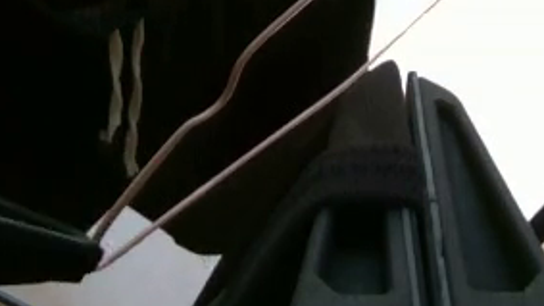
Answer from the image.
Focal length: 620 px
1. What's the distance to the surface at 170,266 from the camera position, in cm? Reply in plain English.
The surface at 170,266 lies at roughly 148.7 cm from the camera.
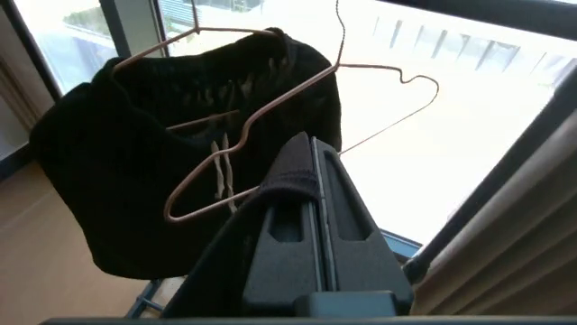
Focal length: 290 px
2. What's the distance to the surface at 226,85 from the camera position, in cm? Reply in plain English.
The surface at 226,85 lies at roughly 42.4 cm from the camera.
